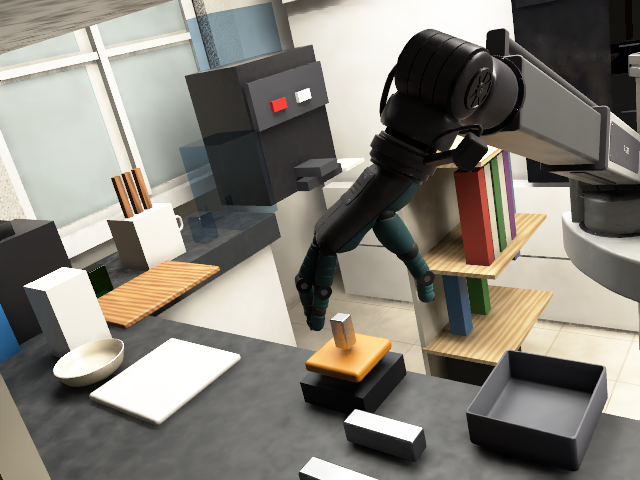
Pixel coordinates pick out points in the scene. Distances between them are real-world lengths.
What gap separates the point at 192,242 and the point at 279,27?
1.75m

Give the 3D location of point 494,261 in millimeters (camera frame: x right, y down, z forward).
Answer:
(573, 71, 1942)

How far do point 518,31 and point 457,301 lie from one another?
1110 millimetres

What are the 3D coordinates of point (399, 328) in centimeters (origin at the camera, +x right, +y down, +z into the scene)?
(40.8, 45.4, 304.0)

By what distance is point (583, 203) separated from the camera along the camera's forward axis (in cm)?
123.5

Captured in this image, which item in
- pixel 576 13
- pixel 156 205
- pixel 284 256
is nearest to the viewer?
pixel 156 205

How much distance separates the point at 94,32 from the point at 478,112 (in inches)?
90.71

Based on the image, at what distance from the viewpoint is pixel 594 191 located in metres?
1.23

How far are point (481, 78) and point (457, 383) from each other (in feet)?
2.24

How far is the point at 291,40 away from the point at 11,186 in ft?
6.18

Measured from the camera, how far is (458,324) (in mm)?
2141

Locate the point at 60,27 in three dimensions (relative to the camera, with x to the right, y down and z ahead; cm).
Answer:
(-39.8, -32.6, 90.7)

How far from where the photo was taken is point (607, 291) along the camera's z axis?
255.8 centimetres

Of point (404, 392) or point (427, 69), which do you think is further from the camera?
point (404, 392)

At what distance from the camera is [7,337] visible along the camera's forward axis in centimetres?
155.6

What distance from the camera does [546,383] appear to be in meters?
0.99

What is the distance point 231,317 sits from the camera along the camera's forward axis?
2181 mm

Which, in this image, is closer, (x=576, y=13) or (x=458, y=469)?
(x=458, y=469)

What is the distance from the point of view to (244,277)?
2223 mm

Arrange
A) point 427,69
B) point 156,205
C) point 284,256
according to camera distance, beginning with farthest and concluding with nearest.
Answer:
point 284,256 → point 156,205 → point 427,69

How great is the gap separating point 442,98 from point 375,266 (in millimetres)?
2793

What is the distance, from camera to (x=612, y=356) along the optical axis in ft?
8.08

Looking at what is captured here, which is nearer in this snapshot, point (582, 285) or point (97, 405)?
point (97, 405)
